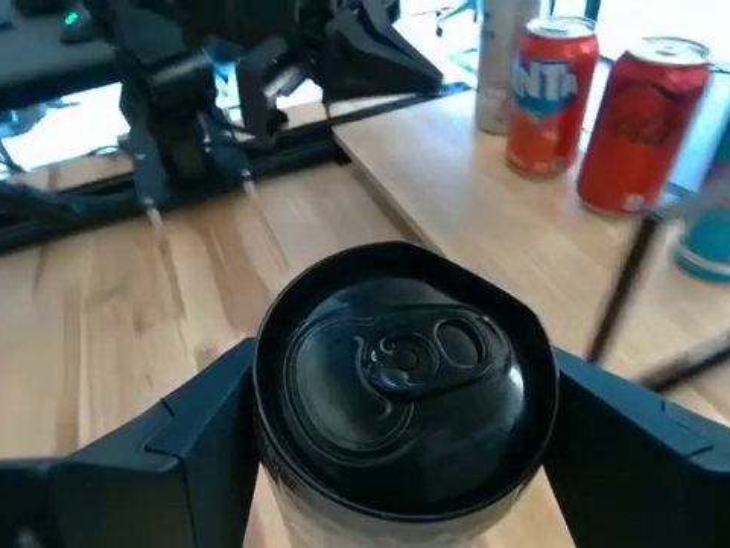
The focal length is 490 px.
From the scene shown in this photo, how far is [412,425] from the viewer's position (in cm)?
8.0

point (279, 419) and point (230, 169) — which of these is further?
point (230, 169)

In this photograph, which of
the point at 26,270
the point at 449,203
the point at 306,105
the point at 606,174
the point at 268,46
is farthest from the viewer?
the point at 306,105

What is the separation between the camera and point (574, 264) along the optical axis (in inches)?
14.43

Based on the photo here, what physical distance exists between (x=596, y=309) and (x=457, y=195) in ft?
0.54

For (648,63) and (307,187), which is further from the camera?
(307,187)

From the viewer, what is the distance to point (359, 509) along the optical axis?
0.239 feet

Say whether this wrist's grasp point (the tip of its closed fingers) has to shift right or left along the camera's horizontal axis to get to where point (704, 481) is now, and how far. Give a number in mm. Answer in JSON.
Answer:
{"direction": "right", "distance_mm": 30}

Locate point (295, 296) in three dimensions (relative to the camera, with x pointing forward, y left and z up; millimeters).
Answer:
(94, 13, -4)

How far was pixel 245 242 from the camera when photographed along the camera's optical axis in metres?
0.49

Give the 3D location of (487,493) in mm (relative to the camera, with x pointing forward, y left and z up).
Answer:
(77, -19, -34)

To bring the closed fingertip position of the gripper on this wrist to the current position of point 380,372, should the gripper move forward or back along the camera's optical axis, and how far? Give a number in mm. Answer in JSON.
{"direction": "back", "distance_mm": 25}

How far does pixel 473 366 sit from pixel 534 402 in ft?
0.04

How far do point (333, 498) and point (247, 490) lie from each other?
2.1 centimetres

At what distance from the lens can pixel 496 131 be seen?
1.707ft

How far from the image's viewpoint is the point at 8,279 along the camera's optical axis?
0.48m

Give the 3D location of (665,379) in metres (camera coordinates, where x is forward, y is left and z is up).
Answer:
(0.333, -0.203, -0.072)

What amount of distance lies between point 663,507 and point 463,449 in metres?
0.03

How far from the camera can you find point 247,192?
0.56 metres

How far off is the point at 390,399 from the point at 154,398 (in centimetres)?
32.8

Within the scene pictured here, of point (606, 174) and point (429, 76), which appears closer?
point (429, 76)

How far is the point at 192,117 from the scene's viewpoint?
0.50 m

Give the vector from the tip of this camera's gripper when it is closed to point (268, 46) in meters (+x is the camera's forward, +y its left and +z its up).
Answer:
(0.178, 0.066, 0.152)

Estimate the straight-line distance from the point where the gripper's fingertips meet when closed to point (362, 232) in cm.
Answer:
38.5

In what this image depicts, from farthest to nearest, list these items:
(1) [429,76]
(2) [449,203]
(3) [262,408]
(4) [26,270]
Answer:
(4) [26,270] → (2) [449,203] → (1) [429,76] → (3) [262,408]

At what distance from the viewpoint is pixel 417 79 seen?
0.32 meters

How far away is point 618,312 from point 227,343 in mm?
286
